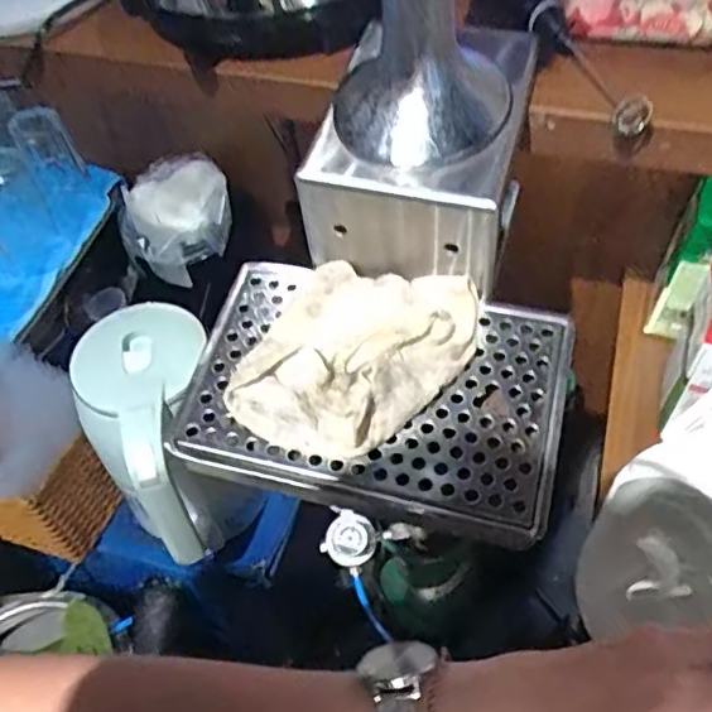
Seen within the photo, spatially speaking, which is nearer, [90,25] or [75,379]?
[90,25]

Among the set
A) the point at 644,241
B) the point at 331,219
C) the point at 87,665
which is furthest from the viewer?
the point at 644,241

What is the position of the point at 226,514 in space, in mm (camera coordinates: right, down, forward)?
(-148, 181, 812)

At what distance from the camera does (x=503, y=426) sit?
440 millimetres

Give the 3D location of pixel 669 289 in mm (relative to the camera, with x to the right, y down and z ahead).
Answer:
(317, -67, 720)

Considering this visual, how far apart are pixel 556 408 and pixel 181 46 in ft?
1.216

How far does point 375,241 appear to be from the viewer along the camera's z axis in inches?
18.74

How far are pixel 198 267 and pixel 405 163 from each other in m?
0.489

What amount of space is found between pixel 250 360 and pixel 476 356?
145mm

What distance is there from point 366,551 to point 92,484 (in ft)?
1.036

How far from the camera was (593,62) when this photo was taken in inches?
19.67

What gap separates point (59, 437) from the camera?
750 mm

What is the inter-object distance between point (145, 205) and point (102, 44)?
0.372 metres

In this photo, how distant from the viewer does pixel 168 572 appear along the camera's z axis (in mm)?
844

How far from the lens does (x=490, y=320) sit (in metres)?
0.476

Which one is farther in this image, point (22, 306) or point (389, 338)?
point (22, 306)

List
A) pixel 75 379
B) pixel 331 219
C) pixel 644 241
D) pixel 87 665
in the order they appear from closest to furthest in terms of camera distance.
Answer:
pixel 87 665, pixel 331 219, pixel 75 379, pixel 644 241

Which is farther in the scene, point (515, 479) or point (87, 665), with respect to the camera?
point (515, 479)

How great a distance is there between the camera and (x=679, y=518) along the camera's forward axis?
0.570 metres

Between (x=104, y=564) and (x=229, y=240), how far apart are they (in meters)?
0.416

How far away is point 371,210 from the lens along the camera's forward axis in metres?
0.451

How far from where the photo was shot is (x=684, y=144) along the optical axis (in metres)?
0.460

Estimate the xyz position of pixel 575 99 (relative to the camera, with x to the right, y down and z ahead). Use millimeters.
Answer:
(151, -178, 492)
